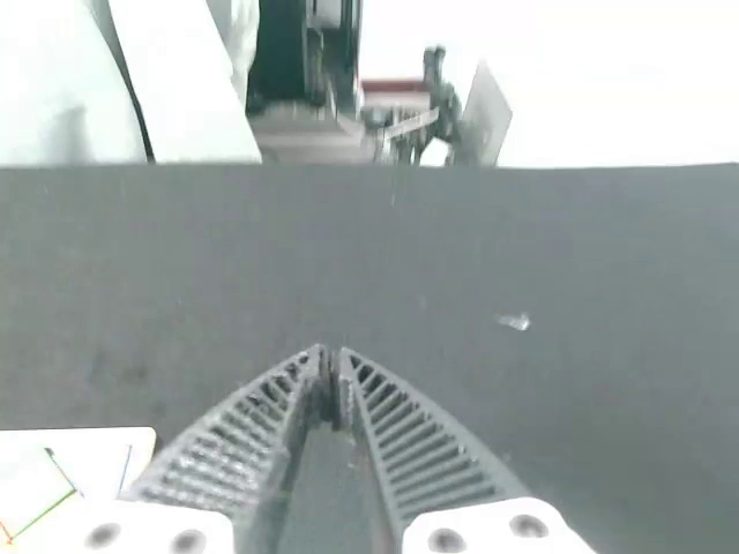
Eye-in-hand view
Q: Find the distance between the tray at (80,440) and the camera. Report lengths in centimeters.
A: 31.5 cm
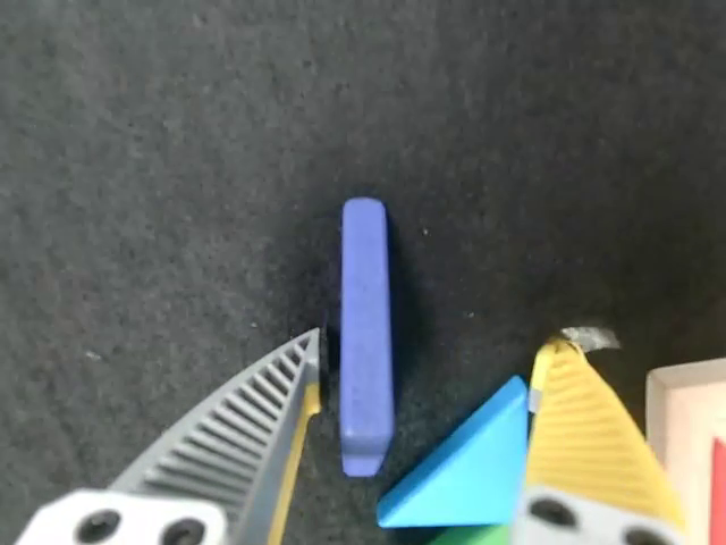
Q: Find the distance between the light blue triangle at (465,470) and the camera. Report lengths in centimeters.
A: 11.4 cm
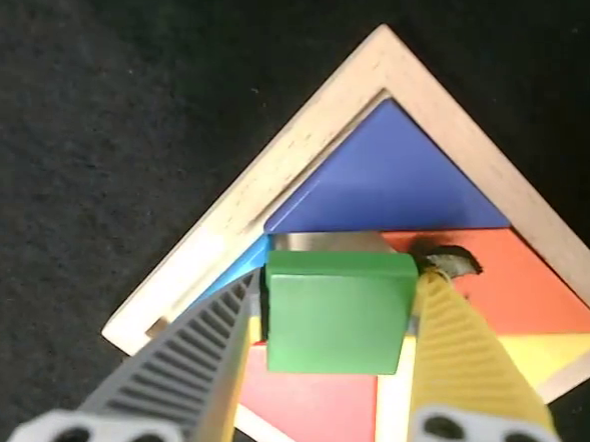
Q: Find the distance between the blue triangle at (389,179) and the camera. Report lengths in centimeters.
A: 11.4 cm
